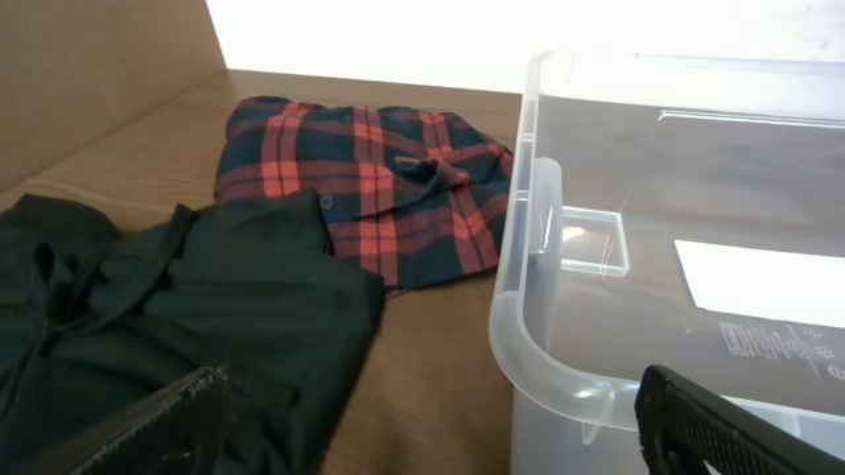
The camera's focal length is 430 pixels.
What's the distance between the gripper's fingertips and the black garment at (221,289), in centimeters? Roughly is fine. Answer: Looks like 21 cm.
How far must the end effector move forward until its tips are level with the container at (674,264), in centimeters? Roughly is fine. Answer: Approximately 21 cm.
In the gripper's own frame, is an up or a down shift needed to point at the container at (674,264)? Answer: It's down in the gripper's frame.
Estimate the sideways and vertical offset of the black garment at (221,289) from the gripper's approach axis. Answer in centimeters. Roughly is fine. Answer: Go 13 cm left and 7 cm down.
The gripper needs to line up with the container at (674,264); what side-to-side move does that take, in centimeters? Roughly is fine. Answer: Maybe 19 cm right.
